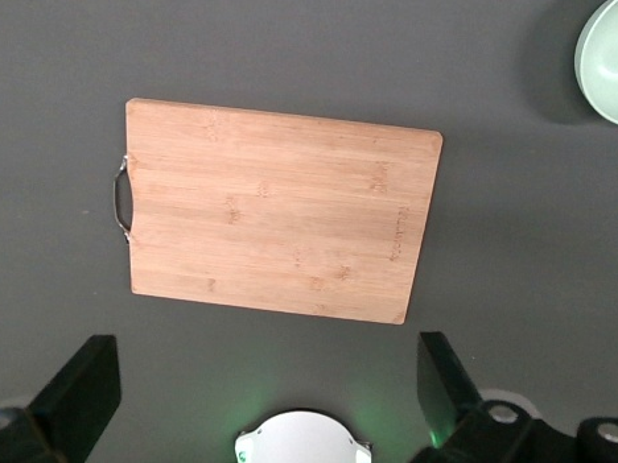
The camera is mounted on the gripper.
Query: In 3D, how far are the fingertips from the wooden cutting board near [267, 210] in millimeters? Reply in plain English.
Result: Distance from the claw tips to the wooden cutting board is estimated at 402 mm.
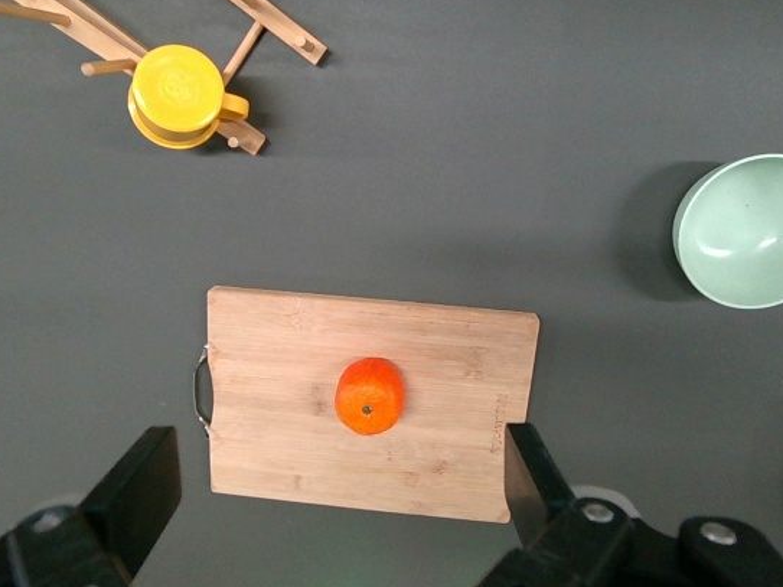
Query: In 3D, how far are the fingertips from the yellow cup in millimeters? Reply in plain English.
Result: Distance from the claw tips to the yellow cup is estimated at 346 mm.
